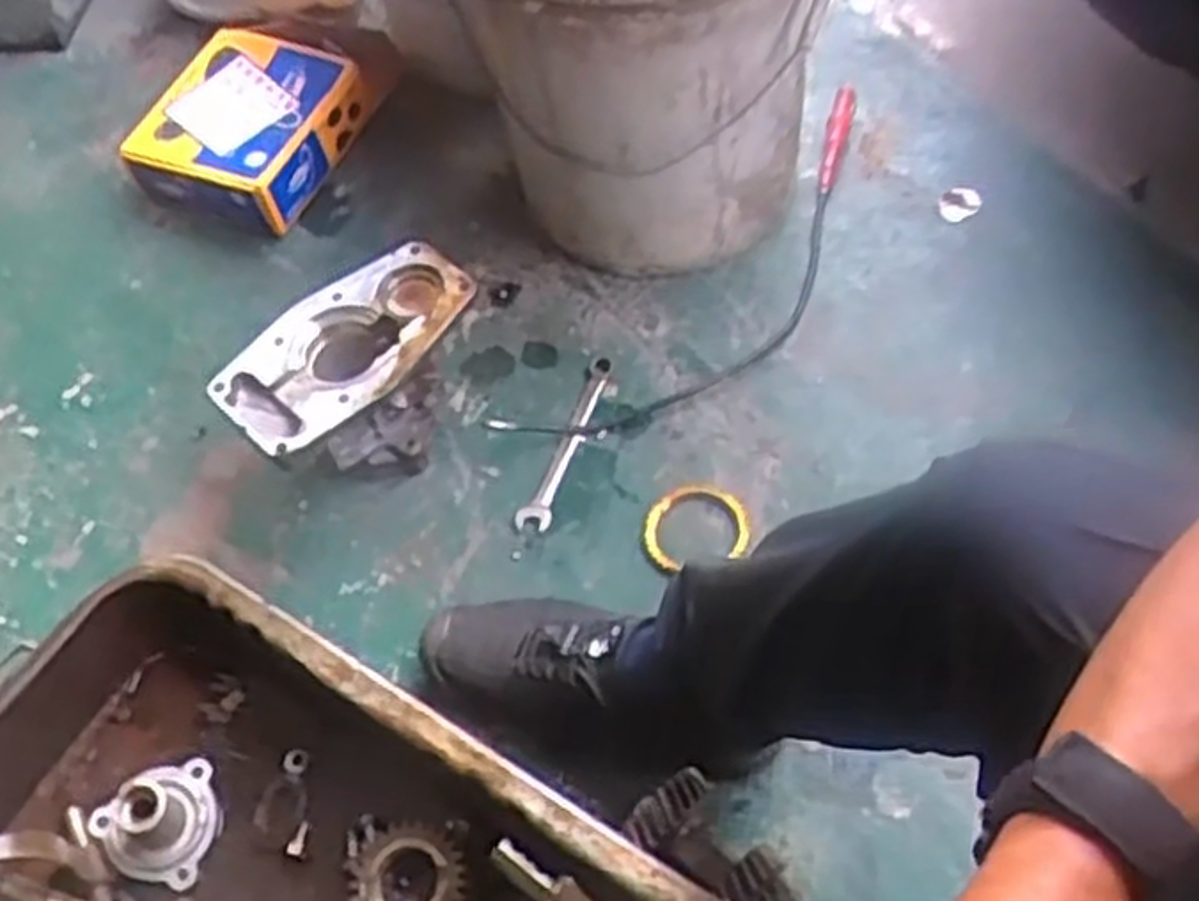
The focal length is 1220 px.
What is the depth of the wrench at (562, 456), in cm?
100.4
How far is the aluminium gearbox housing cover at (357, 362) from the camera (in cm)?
97.4
